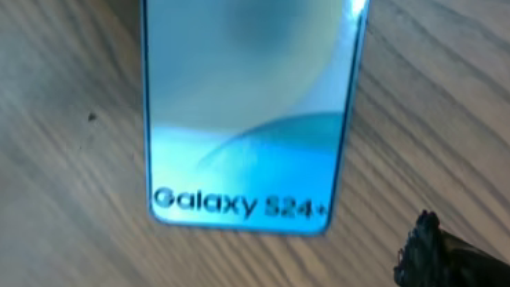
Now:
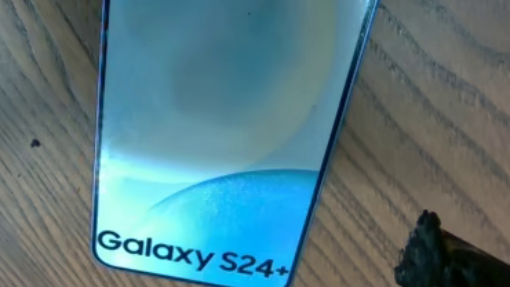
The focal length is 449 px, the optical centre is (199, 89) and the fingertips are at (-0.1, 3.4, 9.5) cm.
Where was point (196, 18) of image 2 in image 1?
out of view
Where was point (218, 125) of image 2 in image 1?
[248, 80]
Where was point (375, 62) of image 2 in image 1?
[382, 9]
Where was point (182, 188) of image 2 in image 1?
[224, 141]
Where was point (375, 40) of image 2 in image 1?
out of view
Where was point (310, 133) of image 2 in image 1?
[330, 78]
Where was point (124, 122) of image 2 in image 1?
[167, 88]
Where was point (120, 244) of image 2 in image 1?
[174, 200]
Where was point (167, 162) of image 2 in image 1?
[208, 119]
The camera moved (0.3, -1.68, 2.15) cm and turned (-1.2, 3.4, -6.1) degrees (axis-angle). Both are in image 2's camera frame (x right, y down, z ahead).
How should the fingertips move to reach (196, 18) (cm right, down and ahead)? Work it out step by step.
Same point in image 1: out of view, so can't triangulate
Depth by eye ≈ 13.0 cm
Right of the camera = (x - centre x) × depth / focal length = (196 - 199) × 13.0 / 449 = -0.1 cm
Down from the camera = (y - centre y) × depth / focal length = (18 - 89) × 13.0 / 449 = -2.1 cm
From the fingertips = (right, down, depth) - fingertips = (-0.1, -2.1, 13.0) - (-0.1, 3.4, 9.5) = (0.0, -5.5, 3.5) cm
Between the fingers? no
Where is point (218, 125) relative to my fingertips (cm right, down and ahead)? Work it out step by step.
Same point in image 1: (248, 80)
Lens distortion: small
With the camera's turn undone = (248, 80) rotated by (1.2, -3.4, 6.1) degrees = (222, 74)
Disparity in y = 74 - 125 = -51 px
Pixels from centre = 74 - 89 = -15 px
Depth = (focal length × move down - pixels from centre × move ahead) / disparity = (449 × (-1.68) - (-15) × 2.15) / (-51) = (-754.32 - (-32.25)) / (-51) = -722.07 / (-51) = 14.2 cm
Right of the camera = (x - centre x) × depth / focal length = (218 - 199) × 14.2 / 449 = 0.6 cm
Down from the camera = (y - centre y) × depth / focal length = (125 - 89) × 14.2 / 449 = 1.1 cm
From the fingertips = (right, down, depth) - fingertips = (0.6, 1.1, 14.2) - (-0.1, 3.4, 9.5) = (0.7, -2.3, 4.7) cm
Between the fingers? no
